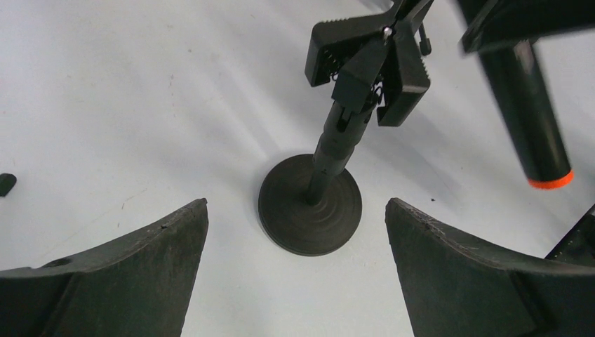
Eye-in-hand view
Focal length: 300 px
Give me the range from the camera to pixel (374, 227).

32.2 cm.

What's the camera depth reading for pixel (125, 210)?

30.5 cm.

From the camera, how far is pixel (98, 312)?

6.9 cm.

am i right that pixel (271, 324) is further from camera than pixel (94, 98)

No.

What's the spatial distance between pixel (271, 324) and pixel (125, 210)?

18.3 cm.

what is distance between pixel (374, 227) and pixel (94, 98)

35.3 cm.

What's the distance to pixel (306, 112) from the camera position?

37.1 cm.

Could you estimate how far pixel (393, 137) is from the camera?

36.9 cm.

